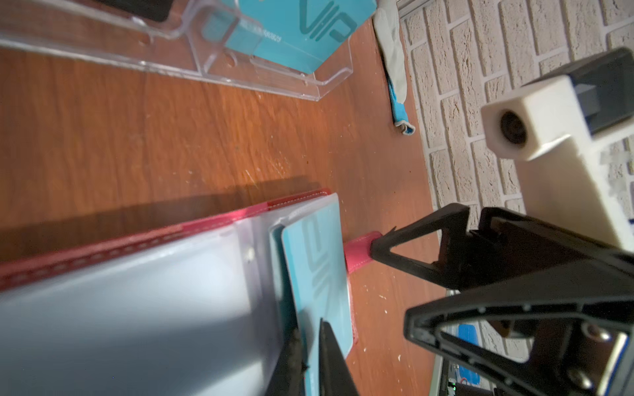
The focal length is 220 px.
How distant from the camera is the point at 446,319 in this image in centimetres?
10.0

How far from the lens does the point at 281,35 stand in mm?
113

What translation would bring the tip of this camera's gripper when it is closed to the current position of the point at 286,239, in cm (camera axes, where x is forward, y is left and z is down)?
(0.0, 1.0, -3.8)

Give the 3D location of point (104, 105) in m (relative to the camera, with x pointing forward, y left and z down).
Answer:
(0.066, 0.062, -0.028)

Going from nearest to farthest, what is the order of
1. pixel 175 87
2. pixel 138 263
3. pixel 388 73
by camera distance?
pixel 138 263 < pixel 175 87 < pixel 388 73

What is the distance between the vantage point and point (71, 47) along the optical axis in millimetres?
62

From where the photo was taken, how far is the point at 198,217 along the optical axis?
0.275 feet

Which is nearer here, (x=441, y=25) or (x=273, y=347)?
(x=273, y=347)

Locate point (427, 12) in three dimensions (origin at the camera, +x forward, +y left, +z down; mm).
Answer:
(587, -307, -481)

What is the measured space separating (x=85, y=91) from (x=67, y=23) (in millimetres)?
18

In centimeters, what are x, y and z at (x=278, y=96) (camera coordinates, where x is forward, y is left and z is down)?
(13.3, 2.0, -6.1)

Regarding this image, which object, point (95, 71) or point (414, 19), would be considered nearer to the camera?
point (95, 71)

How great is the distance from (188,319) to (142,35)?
0.300 ft

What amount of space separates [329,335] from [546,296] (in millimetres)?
83

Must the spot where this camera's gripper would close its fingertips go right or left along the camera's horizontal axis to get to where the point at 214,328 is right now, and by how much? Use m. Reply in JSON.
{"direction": "left", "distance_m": 0.032}

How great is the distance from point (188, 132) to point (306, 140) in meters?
0.079

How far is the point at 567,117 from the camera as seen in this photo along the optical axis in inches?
3.90

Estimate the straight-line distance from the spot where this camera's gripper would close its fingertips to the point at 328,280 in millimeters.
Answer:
31

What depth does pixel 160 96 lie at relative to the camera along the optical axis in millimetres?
79

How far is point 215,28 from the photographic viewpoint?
92 millimetres

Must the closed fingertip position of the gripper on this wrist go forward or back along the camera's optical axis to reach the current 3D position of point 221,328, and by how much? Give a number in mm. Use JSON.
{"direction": "back", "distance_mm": 17}

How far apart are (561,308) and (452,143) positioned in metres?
0.597

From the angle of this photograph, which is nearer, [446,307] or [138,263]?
[138,263]

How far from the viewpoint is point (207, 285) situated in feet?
0.248

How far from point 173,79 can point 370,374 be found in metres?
0.221

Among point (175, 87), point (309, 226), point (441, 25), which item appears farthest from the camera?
point (441, 25)

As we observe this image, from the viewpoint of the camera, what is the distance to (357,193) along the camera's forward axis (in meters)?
0.203
